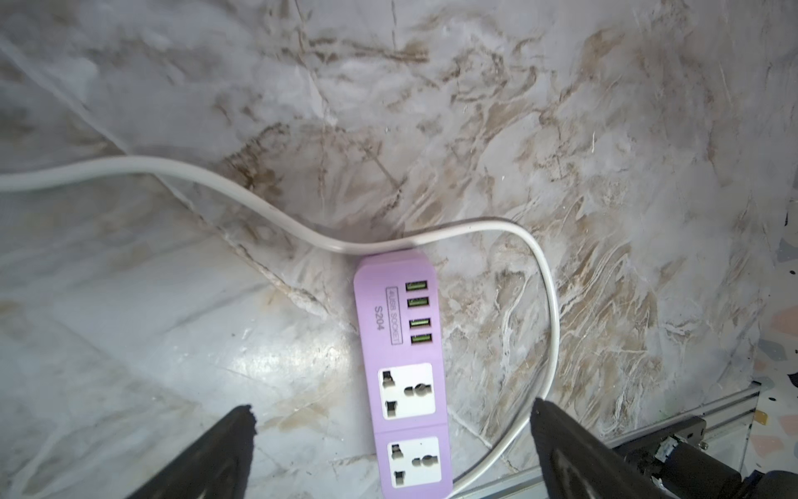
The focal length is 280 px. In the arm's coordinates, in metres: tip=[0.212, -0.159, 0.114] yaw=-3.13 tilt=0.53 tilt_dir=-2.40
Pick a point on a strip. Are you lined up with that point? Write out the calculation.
Strip: at (401, 367)
Spot straight below the gripper: (332, 320)
Gap right in the picture ≈ 0.035 m
Gap up in the picture ≈ -0.022 m
Picture right, in the arm's axes = (cos(yaw), sin(yaw)) = (cos(-3.13), sin(-3.13)) = (-1.000, -0.012)
Picture up, in the arm's axes = (-sin(yaw), cos(yaw)) = (0.012, -1.000)
Move = gap right × picture right + gap up × picture up = 0.035 × (-1.000, -0.012) + (-0.022) × (0.012, -1.000) = (-0.035, 0.022) m
Goal = tip + move = (0.212, -0.159) + (-0.035, 0.022) = (0.177, -0.137) m
Length of the move = √((-0.035)² + 0.022²) = 0.041 m
Lined up (within 0.02 m)? 0.041 ≥ 0.02, so no
